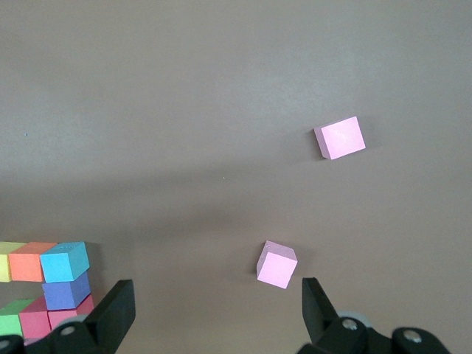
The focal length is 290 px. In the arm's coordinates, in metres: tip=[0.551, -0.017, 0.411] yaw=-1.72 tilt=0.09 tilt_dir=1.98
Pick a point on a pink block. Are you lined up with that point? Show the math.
Pink block: pixel (277, 261)
Spot straight below the gripper: (245, 174)
Error right in the picture ≈ 0.062 m
Error up in the picture ≈ -0.156 m
Picture right, in the arm's axes = (cos(yaw), sin(yaw)) = (cos(-1.72), sin(-1.72)) = (-0.149, -0.989)
Picture up, in the arm's axes = (-sin(yaw), cos(yaw)) = (0.989, -0.149)
Move = error right × picture right + error up × picture up = 0.062 × (-0.149, -0.989) + (-0.156) × (0.989, -0.149) = (-0.164, -0.038) m
New position = tip + move = (0.551, -0.017) + (-0.164, -0.038) = (0.387, -0.055) m
Distance to move = √((-0.164)² + (-0.038)²) = 0.168 m
Lined up (within 0.02 m)? 0.168 ≥ 0.02, so no
